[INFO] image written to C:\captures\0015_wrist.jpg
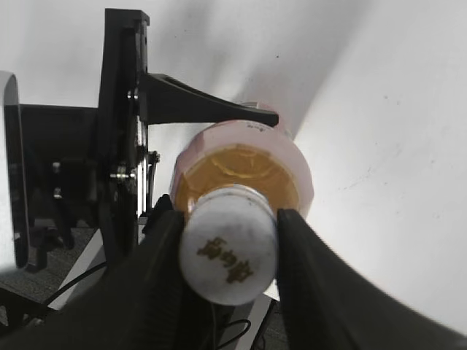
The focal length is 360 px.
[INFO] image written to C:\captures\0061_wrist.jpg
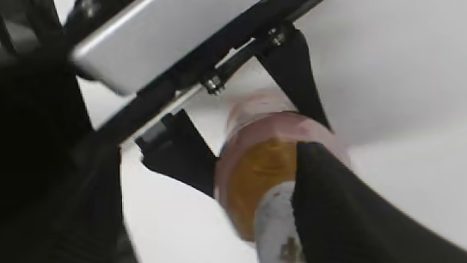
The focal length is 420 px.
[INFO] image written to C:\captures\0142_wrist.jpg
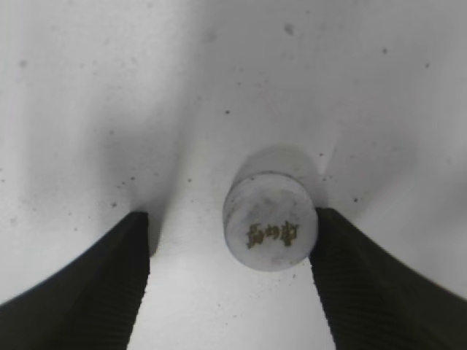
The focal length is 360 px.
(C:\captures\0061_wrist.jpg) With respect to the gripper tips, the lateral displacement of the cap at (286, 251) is 2 cm right.
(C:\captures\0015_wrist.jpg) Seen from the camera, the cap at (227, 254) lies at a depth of 10 cm.
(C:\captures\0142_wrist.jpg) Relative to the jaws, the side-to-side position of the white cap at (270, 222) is 1 cm right.
